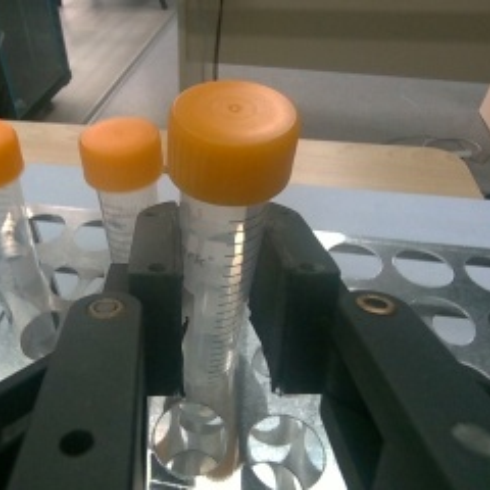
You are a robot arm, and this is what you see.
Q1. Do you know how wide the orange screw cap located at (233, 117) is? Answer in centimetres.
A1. 1.8 cm

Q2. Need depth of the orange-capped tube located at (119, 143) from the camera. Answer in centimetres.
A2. 11.1 cm

